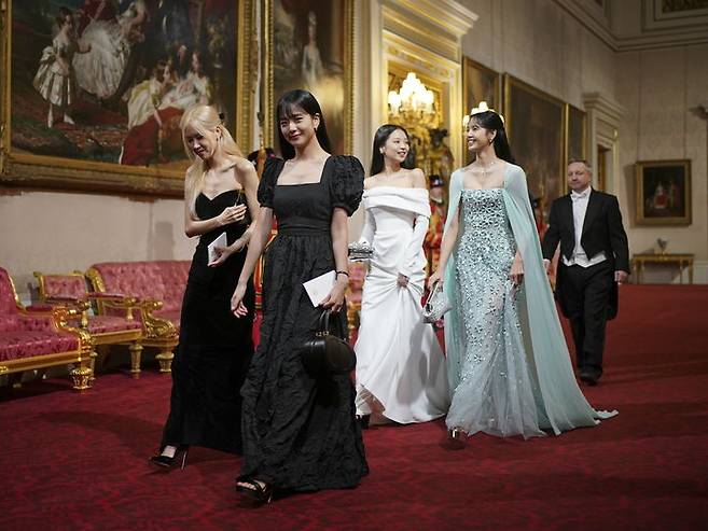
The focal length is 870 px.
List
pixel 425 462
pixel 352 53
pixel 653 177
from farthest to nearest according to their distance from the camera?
1. pixel 653 177
2. pixel 352 53
3. pixel 425 462

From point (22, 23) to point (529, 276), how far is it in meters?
4.67

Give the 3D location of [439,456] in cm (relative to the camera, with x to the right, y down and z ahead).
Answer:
(45, 100, 457)

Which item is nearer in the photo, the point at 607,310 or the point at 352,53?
the point at 607,310

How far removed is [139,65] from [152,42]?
319 millimetres

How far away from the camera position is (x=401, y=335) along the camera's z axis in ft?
18.3

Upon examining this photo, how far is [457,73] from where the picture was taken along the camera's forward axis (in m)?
14.9

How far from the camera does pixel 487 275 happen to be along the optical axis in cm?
522

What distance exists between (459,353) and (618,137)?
71.5 feet

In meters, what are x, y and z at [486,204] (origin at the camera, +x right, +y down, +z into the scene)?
(0.80, -0.37, 5.27)

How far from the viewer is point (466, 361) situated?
16.8 feet

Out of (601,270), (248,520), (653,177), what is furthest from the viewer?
(653,177)

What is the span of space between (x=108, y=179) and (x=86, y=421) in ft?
10.1

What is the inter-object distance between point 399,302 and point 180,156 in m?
4.16

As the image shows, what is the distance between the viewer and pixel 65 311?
6.89m

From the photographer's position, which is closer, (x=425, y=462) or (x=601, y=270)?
(x=425, y=462)

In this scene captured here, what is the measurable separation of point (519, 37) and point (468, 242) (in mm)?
14336

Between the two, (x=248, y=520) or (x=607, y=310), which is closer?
(x=248, y=520)

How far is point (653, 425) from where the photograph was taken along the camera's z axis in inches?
209

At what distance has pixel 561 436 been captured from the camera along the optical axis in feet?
16.5

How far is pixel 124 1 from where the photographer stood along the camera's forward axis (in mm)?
8202

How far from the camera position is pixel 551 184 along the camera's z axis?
19706mm

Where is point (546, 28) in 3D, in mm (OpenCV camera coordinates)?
(4491, -5519, 20331)
